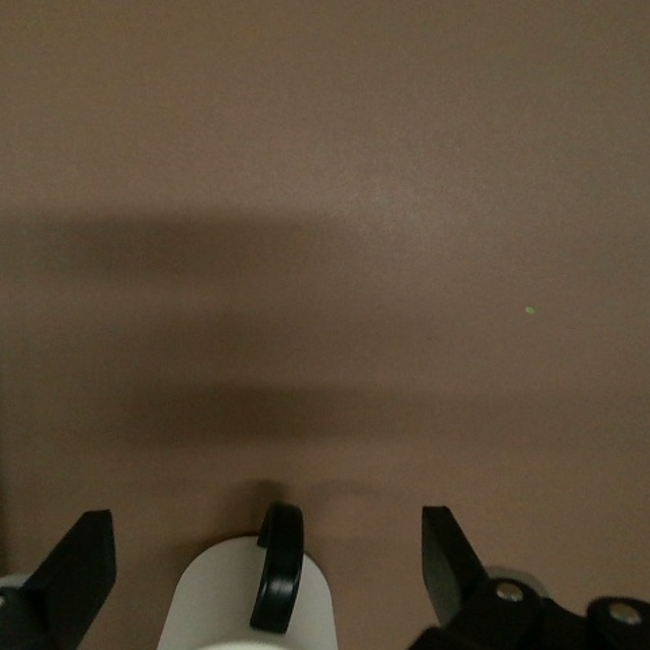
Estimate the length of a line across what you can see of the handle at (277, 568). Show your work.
Real span ~ 1.6 cm
Edges: (263, 567), (301, 570)
Span in pixels = sqrt((301 - 263)**2 + (570 - 567)**2) = 38 px
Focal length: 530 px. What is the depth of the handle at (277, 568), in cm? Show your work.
Depth = focal length * real span / span in pixels = 530 * 1.6 / 38 = 22.3 cm
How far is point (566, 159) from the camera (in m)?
0.25
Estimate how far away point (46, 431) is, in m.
0.28
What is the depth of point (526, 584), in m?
0.10
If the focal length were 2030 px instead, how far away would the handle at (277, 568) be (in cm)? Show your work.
Depth = focal length * real span / span in pixels = 2030 * 1.6 / 38 = 85.5 cm
